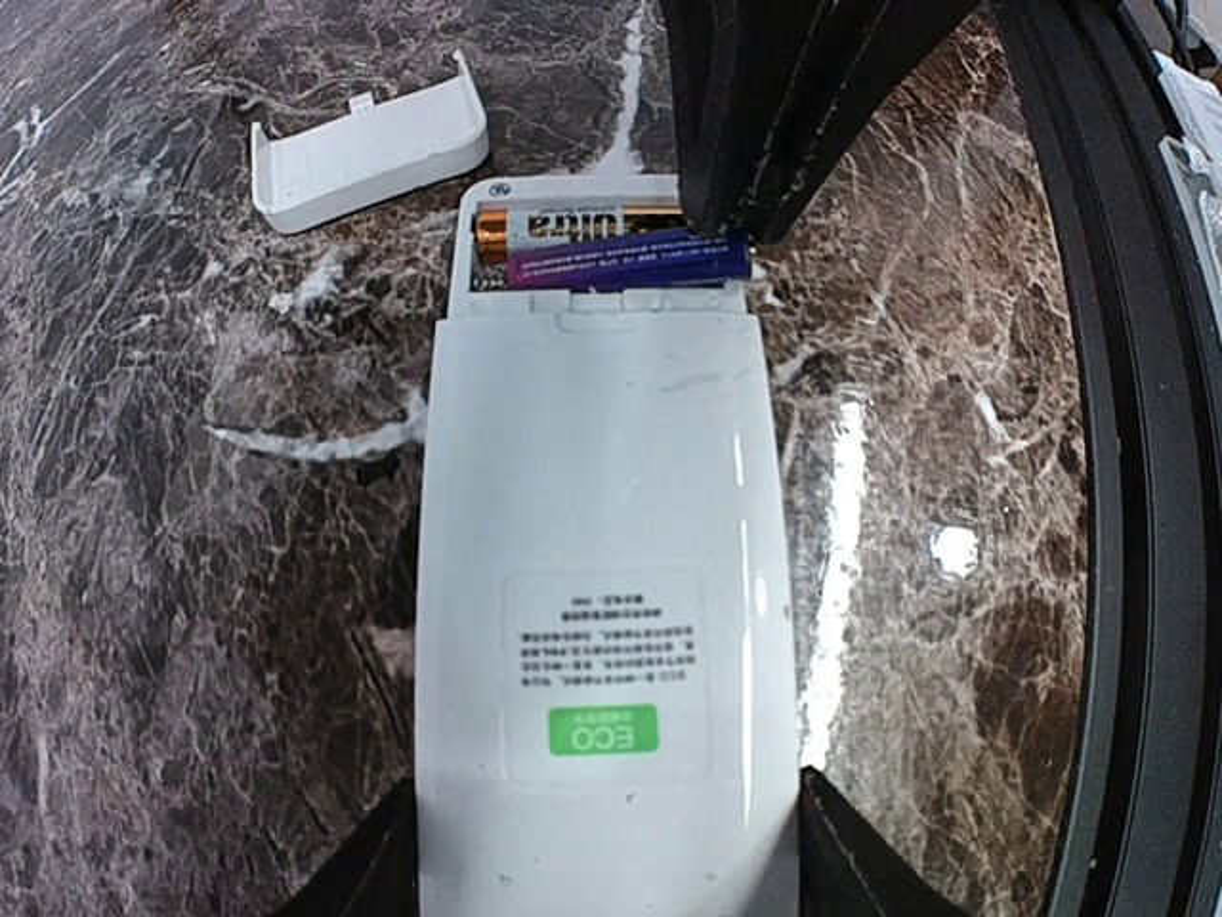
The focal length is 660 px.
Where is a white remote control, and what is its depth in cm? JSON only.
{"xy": [602, 574], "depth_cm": 9.0}
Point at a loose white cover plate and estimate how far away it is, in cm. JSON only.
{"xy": [363, 153], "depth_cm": 13.7}
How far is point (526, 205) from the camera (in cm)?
11.5
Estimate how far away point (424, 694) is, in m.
0.086
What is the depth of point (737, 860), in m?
0.077
